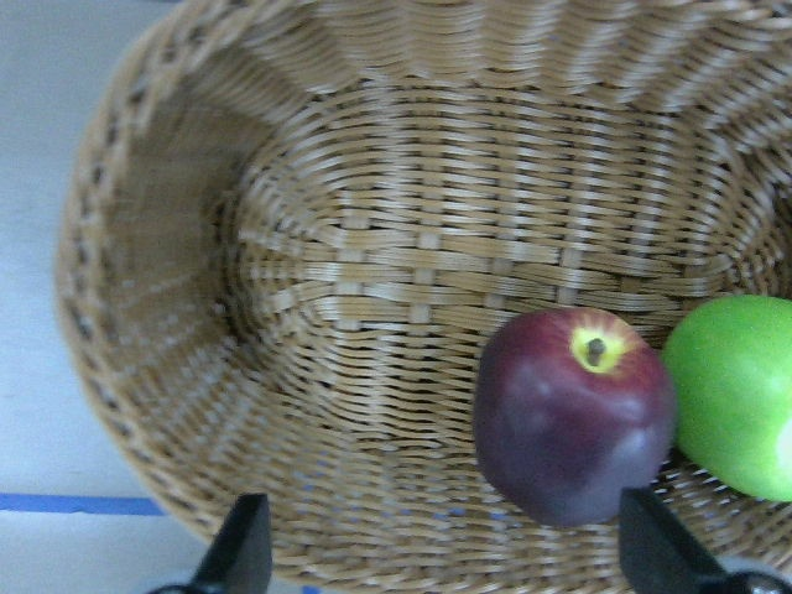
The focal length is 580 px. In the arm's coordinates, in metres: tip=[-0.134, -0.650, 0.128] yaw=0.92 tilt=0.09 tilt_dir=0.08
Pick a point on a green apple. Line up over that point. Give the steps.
Green apple: pixel (727, 355)
Going straight down, the gripper lands at: (409, 377)
Offset right in the picture ≈ 0.124 m
Offset up in the picture ≈ 0.019 m
Picture right, in the arm's axes = (cos(yaw), sin(yaw)) = (cos(0.92), sin(0.92)) = (0.606, 0.796)
Picture up, in the arm's axes = (-sin(yaw), cos(yaw)) = (-0.796, 0.606)
Move = offset right × picture right + offset up × picture up = 0.124 × (0.606, 0.796) + 0.019 × (-0.796, 0.606) = (0.060, 0.110) m
New position = tip + move = (-0.134, -0.650) + (0.060, 0.110) = (-0.074, -0.540) m
Distance to move = √(0.060² + 0.110²) = 0.125 m
Lined up before the move (within 0.02 m)? 0.125 ≥ 0.02, so no
